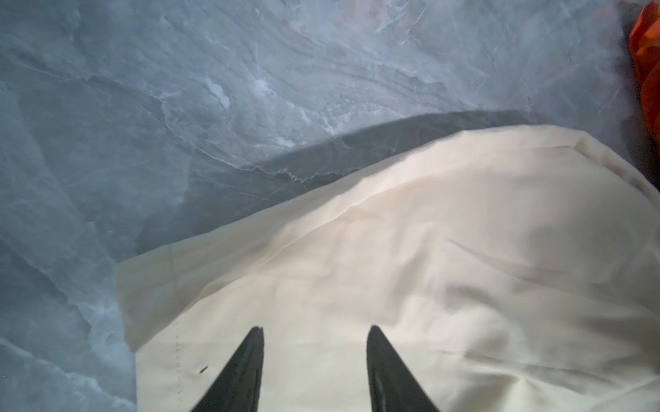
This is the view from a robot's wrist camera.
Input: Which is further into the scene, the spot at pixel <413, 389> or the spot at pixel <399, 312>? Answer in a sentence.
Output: Comparing how far the spot at pixel <413, 389> and the spot at pixel <399, 312> are from the camera, the farther is the spot at pixel <399, 312>.
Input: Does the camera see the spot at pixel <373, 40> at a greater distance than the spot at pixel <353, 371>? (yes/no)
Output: yes
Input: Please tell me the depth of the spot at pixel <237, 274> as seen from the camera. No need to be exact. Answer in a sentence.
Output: The estimated depth of the spot at pixel <237, 274> from the camera is 14 cm.
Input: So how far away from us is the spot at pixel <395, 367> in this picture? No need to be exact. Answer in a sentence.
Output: Looking through the camera, the spot at pixel <395, 367> is about 7 cm away.
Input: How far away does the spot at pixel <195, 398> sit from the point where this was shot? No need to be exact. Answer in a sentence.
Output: The spot at pixel <195, 398> is at a depth of 14 cm.
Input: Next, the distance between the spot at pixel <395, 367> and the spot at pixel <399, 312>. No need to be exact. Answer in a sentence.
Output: The distance separating the spot at pixel <395, 367> and the spot at pixel <399, 312> is roughly 12 cm.
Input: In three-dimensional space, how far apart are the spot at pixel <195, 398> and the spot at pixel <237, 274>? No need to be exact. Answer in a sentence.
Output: The spot at pixel <195, 398> and the spot at pixel <237, 274> sit about 7 cm from each other.
